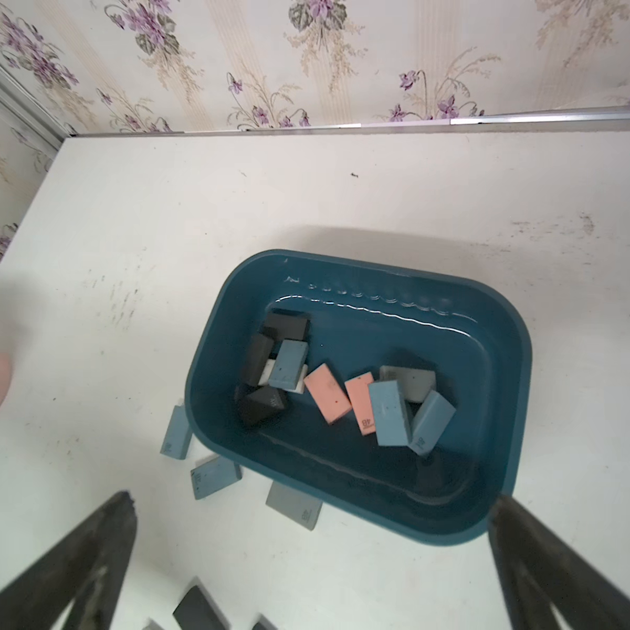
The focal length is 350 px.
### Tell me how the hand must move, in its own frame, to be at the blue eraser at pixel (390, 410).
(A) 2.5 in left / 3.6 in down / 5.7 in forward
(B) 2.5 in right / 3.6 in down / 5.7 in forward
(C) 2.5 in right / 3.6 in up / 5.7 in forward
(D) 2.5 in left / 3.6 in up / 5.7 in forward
B

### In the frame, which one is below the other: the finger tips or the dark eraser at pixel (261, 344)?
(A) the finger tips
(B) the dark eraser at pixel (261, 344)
A

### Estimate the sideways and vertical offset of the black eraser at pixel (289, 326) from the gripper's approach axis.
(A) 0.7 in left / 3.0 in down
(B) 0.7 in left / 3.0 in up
A

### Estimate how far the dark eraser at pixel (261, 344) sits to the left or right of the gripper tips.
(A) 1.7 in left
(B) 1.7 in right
A

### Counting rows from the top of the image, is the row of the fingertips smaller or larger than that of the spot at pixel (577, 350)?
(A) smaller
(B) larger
B

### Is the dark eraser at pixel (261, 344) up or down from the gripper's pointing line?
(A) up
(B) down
B

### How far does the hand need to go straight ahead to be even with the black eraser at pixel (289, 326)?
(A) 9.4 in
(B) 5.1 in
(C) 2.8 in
A

